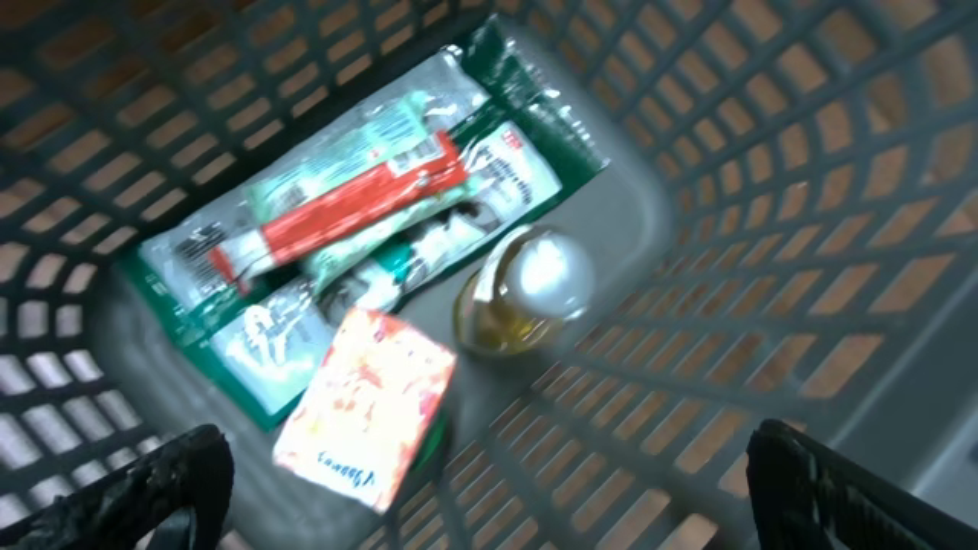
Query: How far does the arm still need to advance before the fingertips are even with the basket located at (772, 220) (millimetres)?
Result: 170
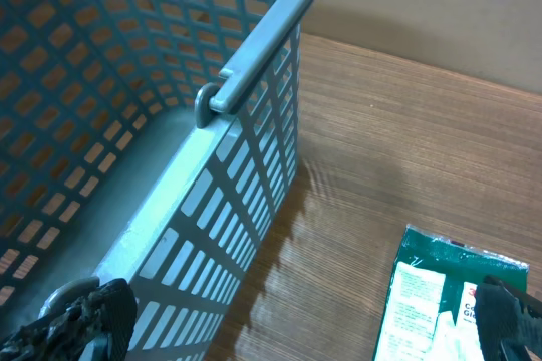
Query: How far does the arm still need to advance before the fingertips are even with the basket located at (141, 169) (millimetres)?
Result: 325
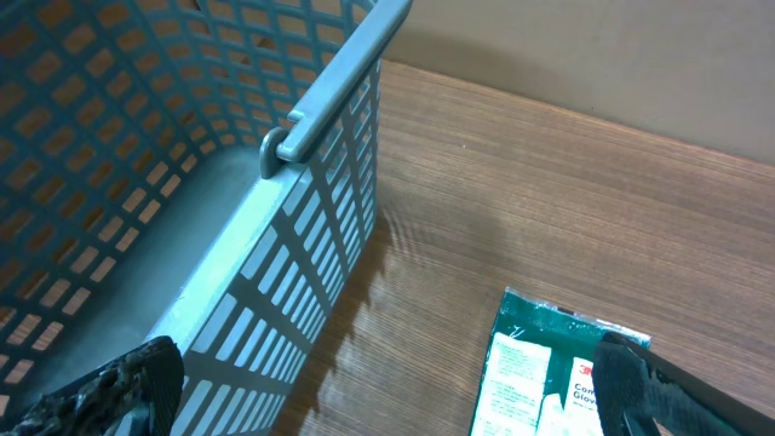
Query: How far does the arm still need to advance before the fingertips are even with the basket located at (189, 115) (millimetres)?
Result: 354
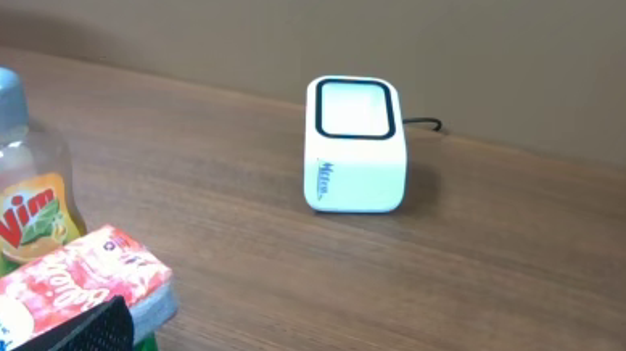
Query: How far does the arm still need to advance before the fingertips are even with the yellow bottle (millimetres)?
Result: 152
